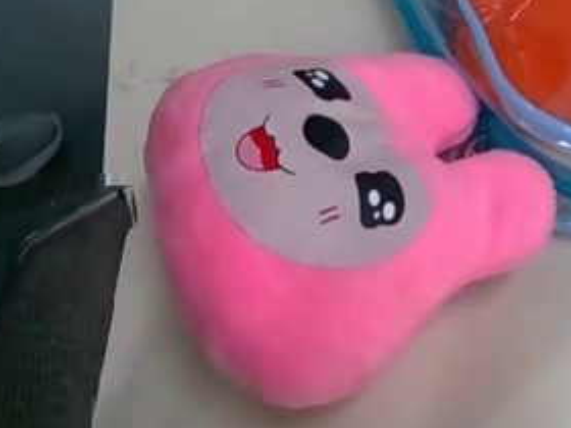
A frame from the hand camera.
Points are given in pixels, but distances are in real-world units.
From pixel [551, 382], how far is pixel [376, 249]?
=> 6.7 centimetres
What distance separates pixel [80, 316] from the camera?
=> 8.8 centimetres
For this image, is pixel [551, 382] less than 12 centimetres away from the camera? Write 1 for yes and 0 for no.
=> 0
